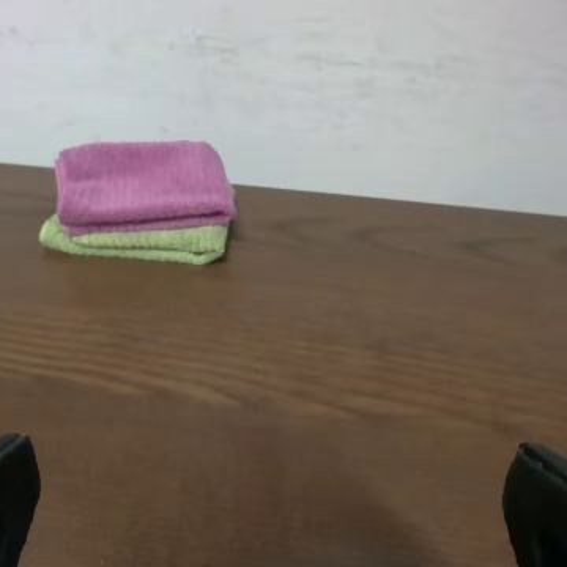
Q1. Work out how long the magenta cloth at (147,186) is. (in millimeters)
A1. 151 mm.

